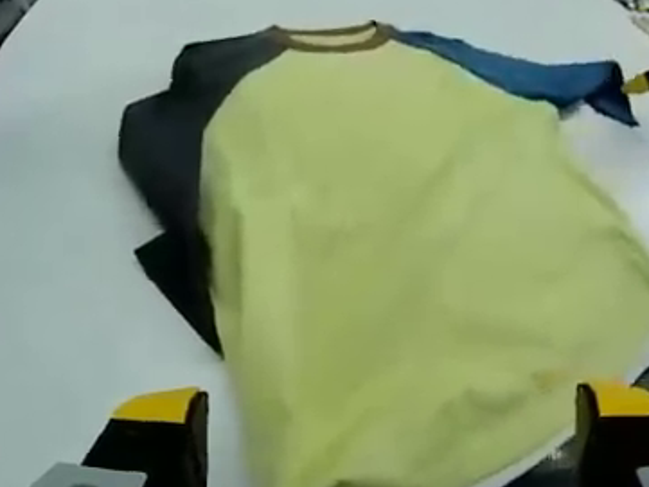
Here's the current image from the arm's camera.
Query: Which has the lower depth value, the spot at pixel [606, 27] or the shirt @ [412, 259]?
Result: The shirt @ [412, 259].
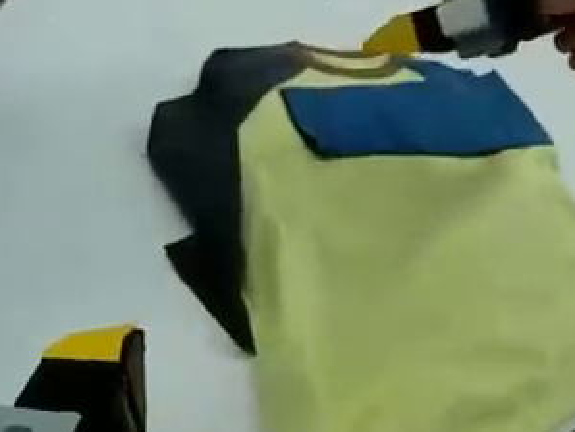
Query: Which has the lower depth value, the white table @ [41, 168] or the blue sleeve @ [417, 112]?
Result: The white table.
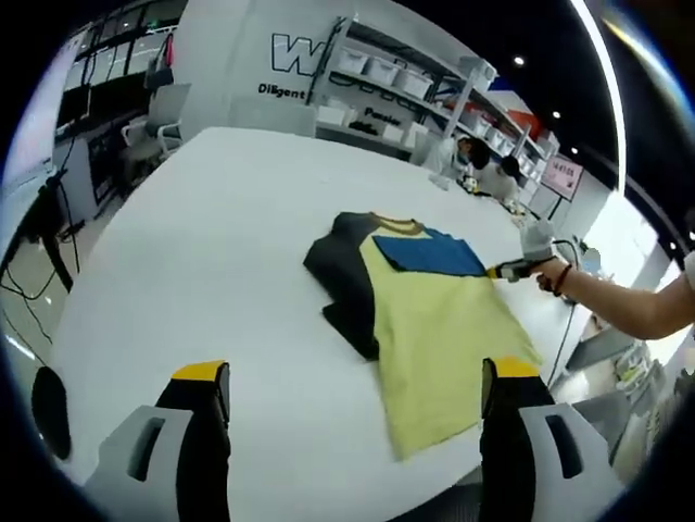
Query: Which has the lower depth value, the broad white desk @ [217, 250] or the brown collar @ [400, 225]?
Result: The broad white desk.
